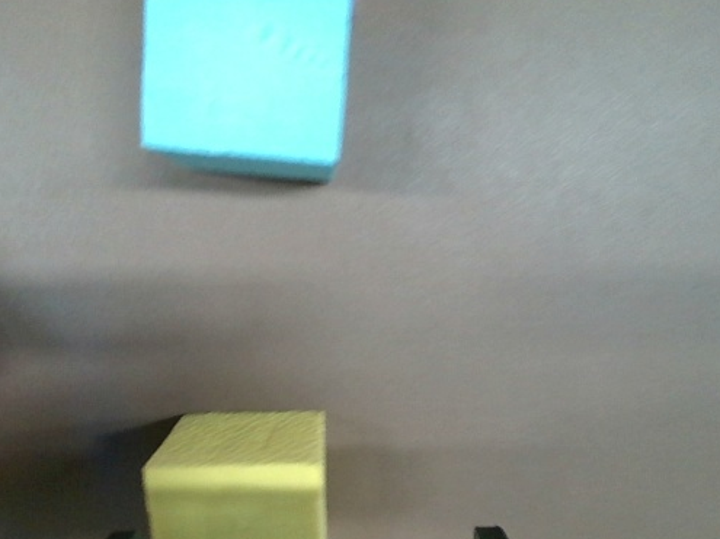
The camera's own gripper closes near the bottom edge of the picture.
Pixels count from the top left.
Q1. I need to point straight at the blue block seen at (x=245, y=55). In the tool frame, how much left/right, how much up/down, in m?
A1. Go 0.018 m left and 0.138 m up.

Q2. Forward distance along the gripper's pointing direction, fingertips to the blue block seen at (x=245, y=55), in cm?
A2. Around 1.3 cm forward.

